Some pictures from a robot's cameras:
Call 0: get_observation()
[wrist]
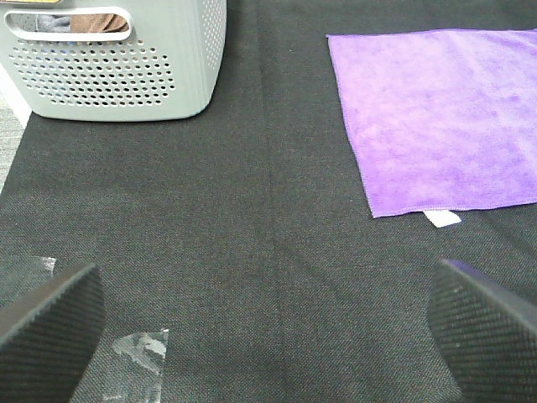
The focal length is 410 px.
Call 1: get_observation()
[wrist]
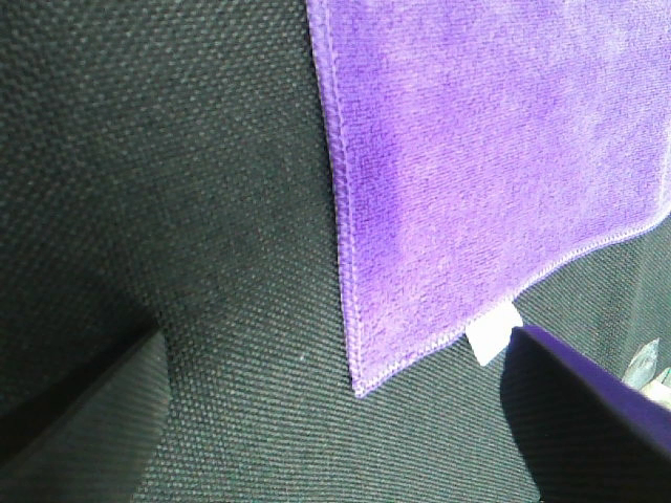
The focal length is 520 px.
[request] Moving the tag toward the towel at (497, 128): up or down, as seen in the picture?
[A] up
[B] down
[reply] A
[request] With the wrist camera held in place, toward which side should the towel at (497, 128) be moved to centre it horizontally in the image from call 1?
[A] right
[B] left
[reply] B
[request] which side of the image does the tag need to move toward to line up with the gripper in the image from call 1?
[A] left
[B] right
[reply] A
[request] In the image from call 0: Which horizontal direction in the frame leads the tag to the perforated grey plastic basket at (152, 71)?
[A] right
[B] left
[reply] B
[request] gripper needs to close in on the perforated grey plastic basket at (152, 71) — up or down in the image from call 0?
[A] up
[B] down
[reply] A
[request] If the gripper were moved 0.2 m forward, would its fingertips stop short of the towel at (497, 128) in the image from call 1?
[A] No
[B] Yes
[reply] A
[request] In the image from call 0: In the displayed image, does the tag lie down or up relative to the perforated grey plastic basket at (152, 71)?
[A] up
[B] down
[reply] B
